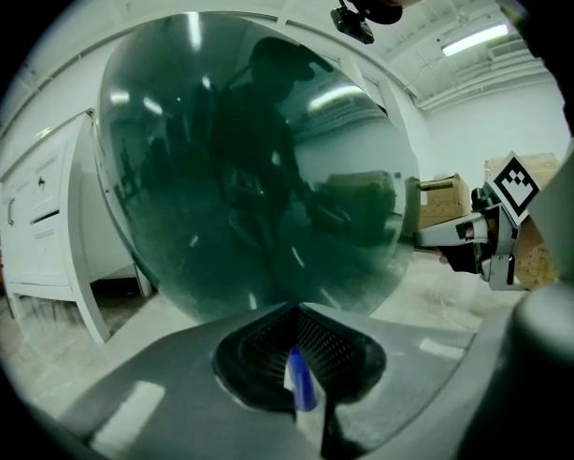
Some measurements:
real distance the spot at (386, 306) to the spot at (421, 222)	83.4 centimetres
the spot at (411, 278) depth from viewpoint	48.8 centimetres
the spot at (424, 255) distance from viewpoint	70.4 centimetres
